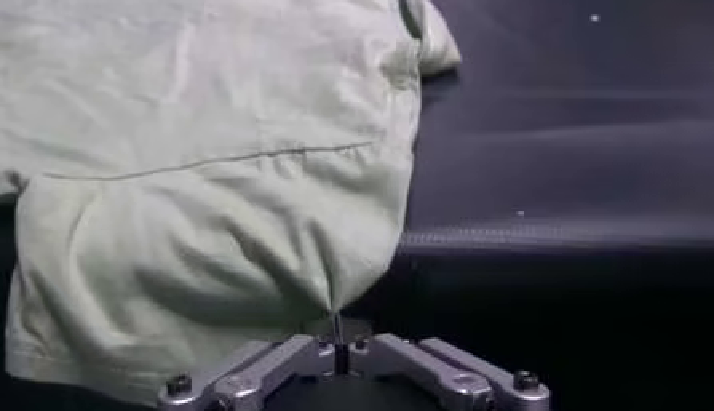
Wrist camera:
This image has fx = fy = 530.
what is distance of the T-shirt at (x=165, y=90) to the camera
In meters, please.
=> I'd say 0.31 meters.
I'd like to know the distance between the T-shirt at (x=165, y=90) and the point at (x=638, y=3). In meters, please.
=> My estimate is 0.35 meters.
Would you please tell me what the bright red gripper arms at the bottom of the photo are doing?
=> The gripper arms are actually silver-grey, and they appear to be pinching the edge of a pale cloth.
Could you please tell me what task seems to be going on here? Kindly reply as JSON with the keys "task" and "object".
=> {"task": "gripping and handling fabric, possibly to fold or straighten it", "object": "pale greenish-grey cloth item, likely a garment"}
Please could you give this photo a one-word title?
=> Pinched
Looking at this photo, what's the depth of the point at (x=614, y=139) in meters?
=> The point at (x=614, y=139) sits about 0.29 meters away.
